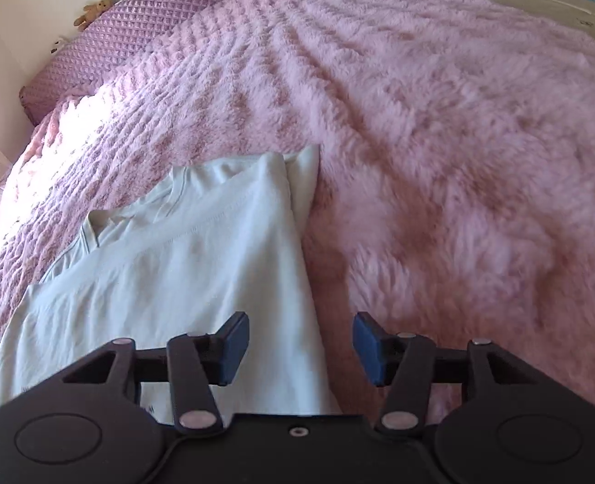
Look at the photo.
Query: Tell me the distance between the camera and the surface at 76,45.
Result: around 152.3 cm
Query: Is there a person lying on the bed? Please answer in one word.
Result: No
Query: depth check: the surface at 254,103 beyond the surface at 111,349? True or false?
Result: true
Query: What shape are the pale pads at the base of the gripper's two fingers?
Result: They are oval.
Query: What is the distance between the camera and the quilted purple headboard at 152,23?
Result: around 152.6 cm
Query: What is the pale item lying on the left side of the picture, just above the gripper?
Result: It is a folded, light-coloured shirt.
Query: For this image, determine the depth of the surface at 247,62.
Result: around 65.8 cm
